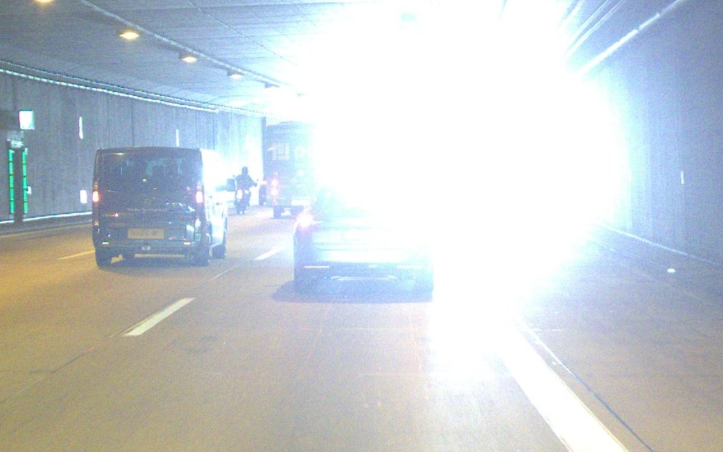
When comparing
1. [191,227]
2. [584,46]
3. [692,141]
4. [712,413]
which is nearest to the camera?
[712,413]

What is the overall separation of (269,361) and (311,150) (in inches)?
2105

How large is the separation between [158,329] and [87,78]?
162ft

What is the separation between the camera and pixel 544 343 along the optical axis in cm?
1973

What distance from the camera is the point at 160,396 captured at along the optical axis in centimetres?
1486

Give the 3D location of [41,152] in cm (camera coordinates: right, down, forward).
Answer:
(-915, -209, 6239)

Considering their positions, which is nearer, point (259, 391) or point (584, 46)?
point (259, 391)

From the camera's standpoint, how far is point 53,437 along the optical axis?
41.1 ft

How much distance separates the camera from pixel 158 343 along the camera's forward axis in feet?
63.0

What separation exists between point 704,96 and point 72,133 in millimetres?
34468

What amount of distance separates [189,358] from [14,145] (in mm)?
41924

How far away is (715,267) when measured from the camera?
1239 inches

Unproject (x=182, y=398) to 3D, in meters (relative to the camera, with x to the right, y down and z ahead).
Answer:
(-1.22, 1.16, 14.88)

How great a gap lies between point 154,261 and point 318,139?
121ft

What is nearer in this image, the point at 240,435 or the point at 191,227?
the point at 240,435

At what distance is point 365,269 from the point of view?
1041 inches

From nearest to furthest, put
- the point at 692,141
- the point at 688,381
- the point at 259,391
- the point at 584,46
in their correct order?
the point at 259,391 → the point at 688,381 → the point at 692,141 → the point at 584,46

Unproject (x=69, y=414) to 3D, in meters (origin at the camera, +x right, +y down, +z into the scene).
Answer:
(-1.84, 1.17, 13.77)

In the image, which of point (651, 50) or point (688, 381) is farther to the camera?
point (651, 50)

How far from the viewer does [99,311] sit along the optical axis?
23913mm

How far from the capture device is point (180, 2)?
4526 centimetres

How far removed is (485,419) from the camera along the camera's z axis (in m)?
13.7

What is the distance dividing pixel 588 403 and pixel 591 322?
8.10 m
